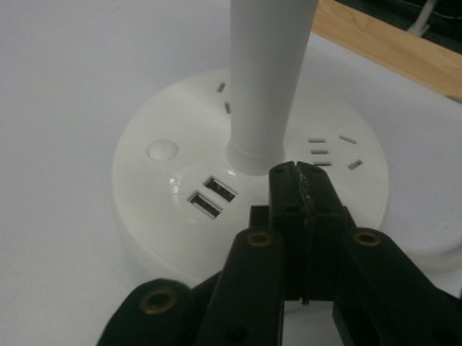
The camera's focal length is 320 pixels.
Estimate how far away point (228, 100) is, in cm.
14.9
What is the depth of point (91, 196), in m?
0.146
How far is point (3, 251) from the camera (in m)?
0.129
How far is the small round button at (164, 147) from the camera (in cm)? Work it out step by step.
Real size ≈ 1.0 cm
Endpoints: (153, 159), (171, 141)
Size in pixels = √((171 − 153)² + (159 − 141)²) = 25 px
Depth = focal length × real size ÷ size in pixels = 320 × 1.0 ÷ 25 = 12.8 cm
